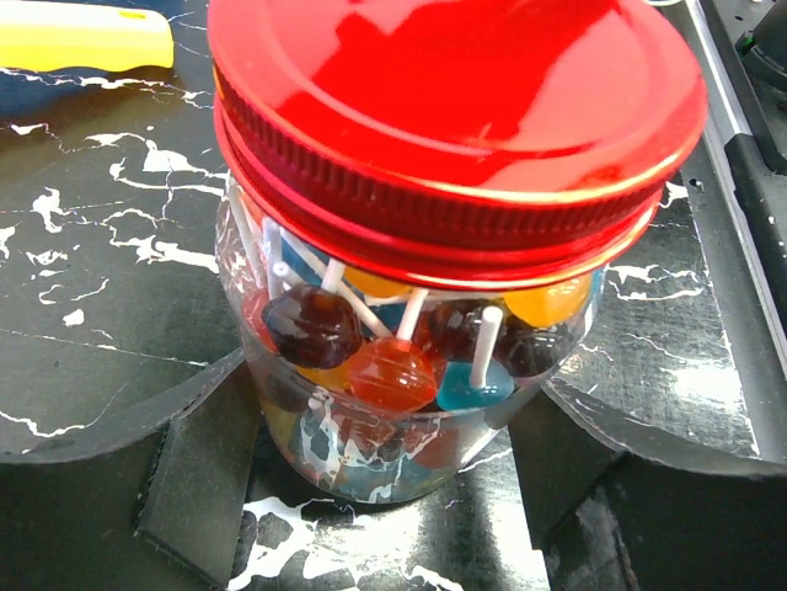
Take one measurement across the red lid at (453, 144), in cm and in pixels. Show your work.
Real size ~ 6.0 cm
Endpoints: (221, 144), (694, 144)
Size in the image = 694 - 221 = 473 px
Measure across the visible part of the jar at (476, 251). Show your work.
Real size ~ 7.0 cm
Endpoints: (217, 251), (621, 251)
Size in the image = 621 - 217 = 404 px
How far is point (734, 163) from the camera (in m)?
0.278
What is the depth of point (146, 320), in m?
0.172
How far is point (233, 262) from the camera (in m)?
0.086
